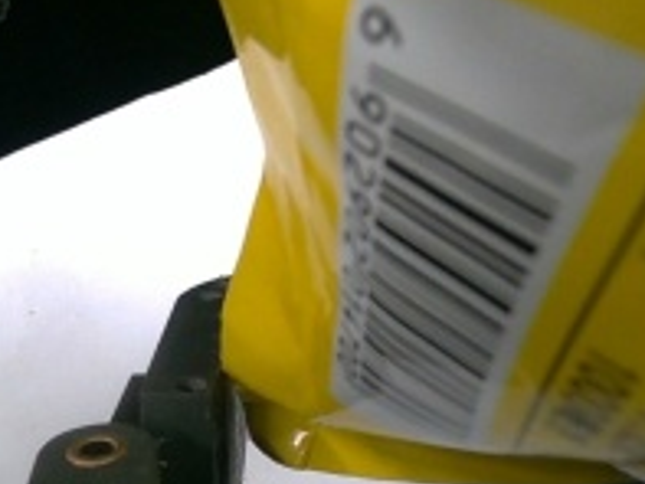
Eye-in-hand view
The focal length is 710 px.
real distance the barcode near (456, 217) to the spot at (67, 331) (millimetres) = 257
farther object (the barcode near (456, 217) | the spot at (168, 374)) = spot at (168, 374)
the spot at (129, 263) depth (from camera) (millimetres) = 305
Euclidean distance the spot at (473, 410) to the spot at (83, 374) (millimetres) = 227
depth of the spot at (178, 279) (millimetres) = 293
